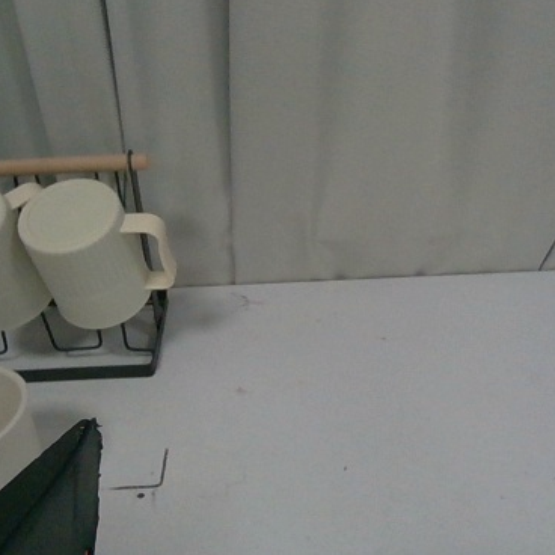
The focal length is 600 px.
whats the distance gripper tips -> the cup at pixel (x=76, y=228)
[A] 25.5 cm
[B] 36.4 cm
B
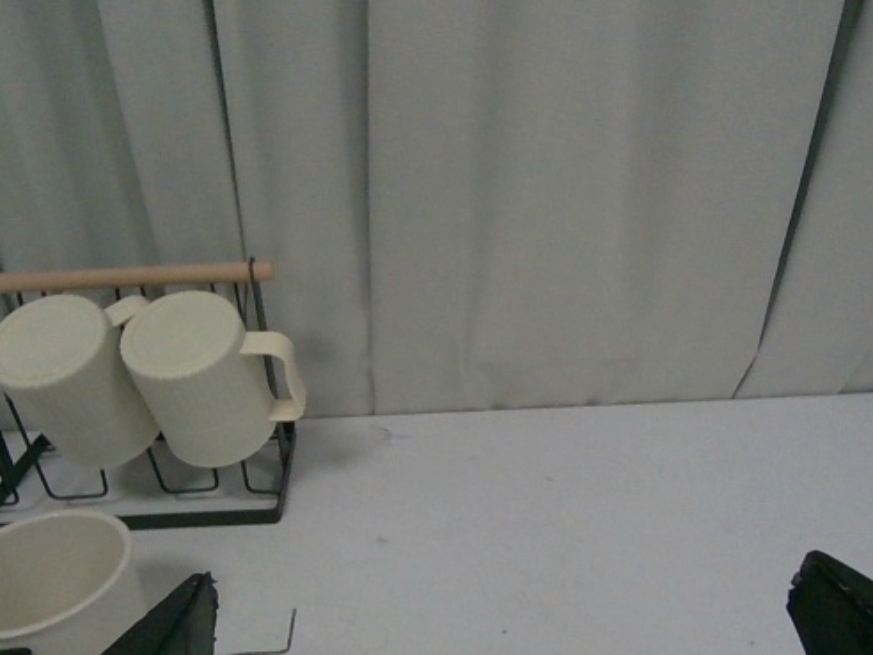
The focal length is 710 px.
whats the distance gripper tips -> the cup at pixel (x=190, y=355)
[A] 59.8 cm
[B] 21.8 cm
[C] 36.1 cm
C
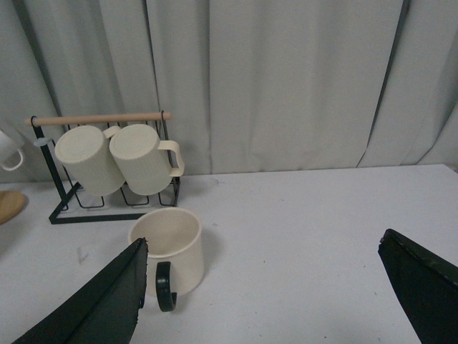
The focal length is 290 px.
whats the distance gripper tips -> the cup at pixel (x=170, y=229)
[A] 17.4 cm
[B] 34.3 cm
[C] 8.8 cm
B
